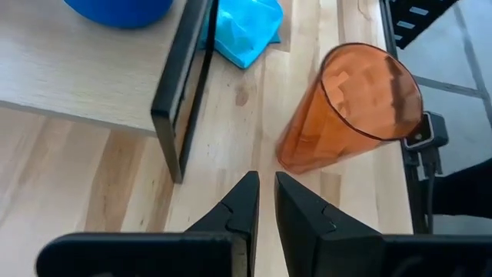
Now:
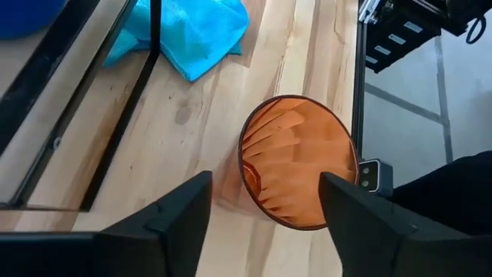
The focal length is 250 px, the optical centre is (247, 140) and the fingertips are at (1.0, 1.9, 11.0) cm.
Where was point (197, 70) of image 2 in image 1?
[247, 59]
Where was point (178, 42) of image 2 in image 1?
[229, 38]
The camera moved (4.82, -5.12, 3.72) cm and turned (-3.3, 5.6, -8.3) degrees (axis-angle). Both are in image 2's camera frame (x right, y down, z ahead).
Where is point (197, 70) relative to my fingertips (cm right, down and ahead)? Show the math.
Match in image 1: (247, 59)
Lens distortion: small
Corrected for the turn = (247, 59) rotated by (3.3, -5.6, 8.3) degrees = (235, 42)
Shift in x = 235 - 197 = 38 px
Pixels from centre = 235 - 247 = -12 px
Depth = (focal length * move right - pixels from centre * move ahead) / shift = (250 * 4.82 - (-12) * 3.72) / 38 = (1205 - (-44.64)) / 38 = 1249.64 / 38 = 32.9 cm
Right of the camera = (x - centre x) * depth / focal length = (197 - 247) * 32.9 / 250 = -6.6 cm
Down from the camera = (y - centre y) * depth / focal length = (70 - 140) * 32.9 / 250 = -9.2 cm
From the fingertips = (right, down, depth) - fingertips = (-6.6, -9.2, 32.9) - (1.0, 1.9, 11.0) = (-7.6, -11.1, 21.9) cm
Between the fingers? no
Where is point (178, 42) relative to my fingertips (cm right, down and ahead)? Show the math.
Match in image 1: (229, 38)
Lens distortion: small
Corrected for the turn = (229, 38) rotated by (3.3, -5.6, 8.3) degrees = (220, 16)
Shift in x = 220 - 178 = 42 px
Pixels from centre = 220 - 247 = -27 px
Depth = (focal length * move right - pixels from centre * move ahead) / shift = (250 * 4.82 - (-27) * 3.72) / 42 = (1205 - (-100.44)) / 42 = 1305.44 / 42 = 31.1 cm
Right of the camera = (x - centre x) * depth / focal length = (178 - 247) * 31.1 / 250 = -8.6 cm
Down from the camera = (y - centre y) * depth / focal length = (42 - 140) * 31.1 / 250 = -12.2 cm
From the fingertips = (right, down, depth) - fingertips = (-8.6, -12.2, 31.1) - (1.0, 1.9, 11.0) = (-9.6, -14.1, 20.1) cm
Between the fingers? no
